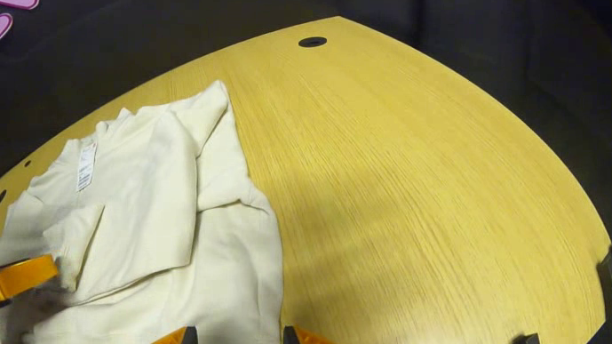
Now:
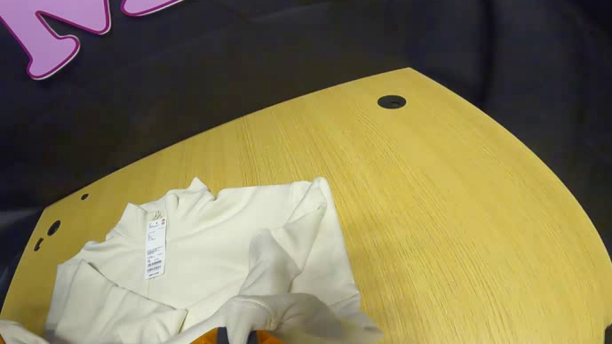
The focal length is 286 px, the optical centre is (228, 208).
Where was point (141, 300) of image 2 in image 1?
[70, 210]
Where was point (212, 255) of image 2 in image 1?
[128, 159]
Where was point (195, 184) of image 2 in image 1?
[122, 113]
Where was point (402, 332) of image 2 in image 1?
[291, 189]
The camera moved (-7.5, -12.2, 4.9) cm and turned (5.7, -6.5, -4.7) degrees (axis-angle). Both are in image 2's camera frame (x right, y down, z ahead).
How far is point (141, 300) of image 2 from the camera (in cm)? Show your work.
In image 1: (70, 210)
Lens distortion: too large to triangulate
Estimated depth ≈ 36.6 cm
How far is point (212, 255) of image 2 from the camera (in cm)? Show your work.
In image 1: (128, 159)
Lens distortion: too large to triangulate
Estimated depth ≈ 37.4 cm
